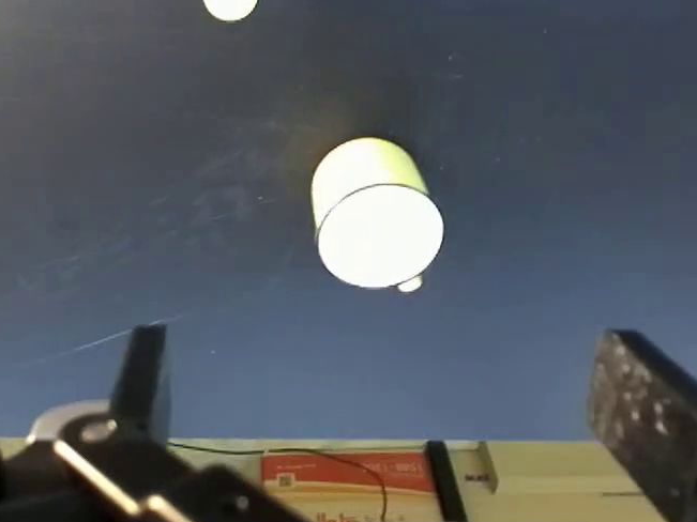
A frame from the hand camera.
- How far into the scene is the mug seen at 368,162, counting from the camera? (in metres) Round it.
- 0.61 m
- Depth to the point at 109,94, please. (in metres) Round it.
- 0.59 m
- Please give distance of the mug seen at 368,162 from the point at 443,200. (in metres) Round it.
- 0.11 m
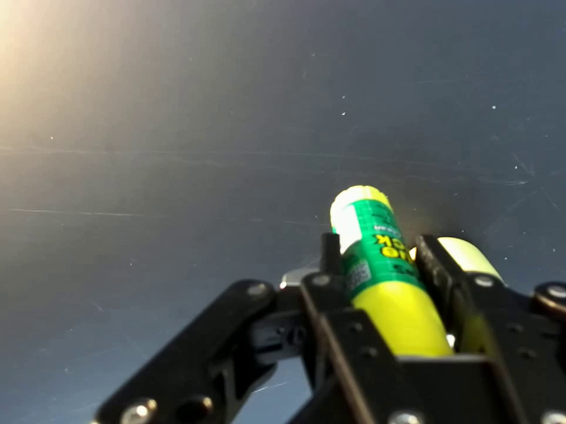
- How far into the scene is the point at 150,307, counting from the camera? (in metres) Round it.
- 0.45 m
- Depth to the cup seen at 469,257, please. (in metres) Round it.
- 0.38 m
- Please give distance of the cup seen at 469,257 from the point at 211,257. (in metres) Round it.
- 0.24 m
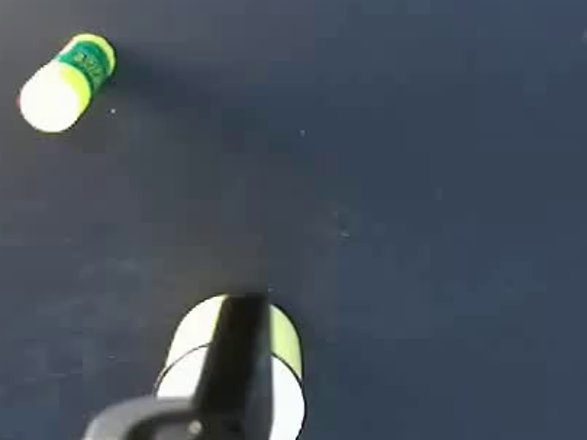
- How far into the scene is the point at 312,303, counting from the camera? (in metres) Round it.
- 0.74 m
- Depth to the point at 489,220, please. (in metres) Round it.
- 0.72 m
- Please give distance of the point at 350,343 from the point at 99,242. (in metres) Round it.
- 0.19 m
